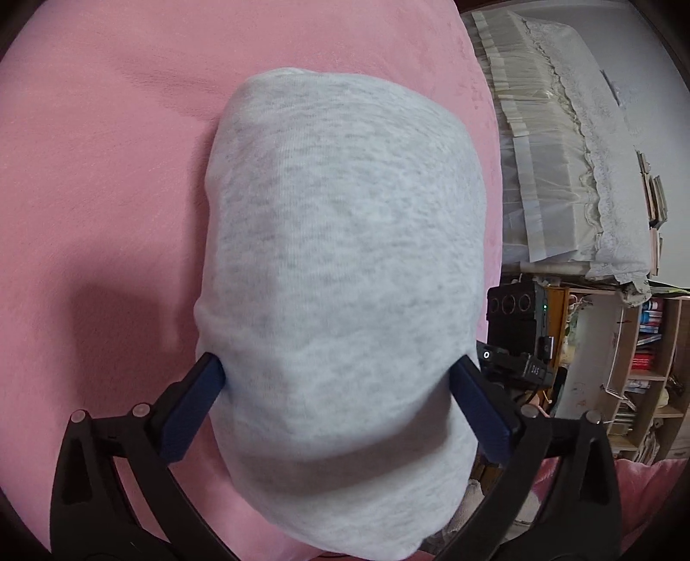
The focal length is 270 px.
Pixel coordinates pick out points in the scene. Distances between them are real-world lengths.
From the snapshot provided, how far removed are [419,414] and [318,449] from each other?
40mm

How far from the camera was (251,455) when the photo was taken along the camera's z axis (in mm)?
89

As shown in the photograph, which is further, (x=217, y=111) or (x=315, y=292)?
(x=217, y=111)

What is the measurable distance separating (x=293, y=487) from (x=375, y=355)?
0.066 metres

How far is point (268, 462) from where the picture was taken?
85mm

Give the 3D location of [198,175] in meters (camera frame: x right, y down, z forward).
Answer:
(-0.071, -0.052, 0.110)

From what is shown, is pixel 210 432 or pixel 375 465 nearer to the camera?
pixel 375 465

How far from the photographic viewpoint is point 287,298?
0.262 ft

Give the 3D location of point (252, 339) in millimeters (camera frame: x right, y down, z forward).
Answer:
(-29, 19, 82)

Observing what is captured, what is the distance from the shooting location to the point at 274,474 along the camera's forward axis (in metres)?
0.084

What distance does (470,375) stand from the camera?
0.084 metres

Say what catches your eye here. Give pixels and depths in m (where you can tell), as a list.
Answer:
- light grey knit garment [337,215]: 0.081 m
- pink bedcover [108,172]
- bookshelf [647,345]

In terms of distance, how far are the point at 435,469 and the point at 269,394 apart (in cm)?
7.9

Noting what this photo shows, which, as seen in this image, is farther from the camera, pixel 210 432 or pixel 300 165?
pixel 210 432

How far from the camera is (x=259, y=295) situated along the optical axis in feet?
0.268

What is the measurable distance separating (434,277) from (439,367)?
0.035 metres

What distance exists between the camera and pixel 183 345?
113mm

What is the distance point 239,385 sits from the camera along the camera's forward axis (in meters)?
0.087
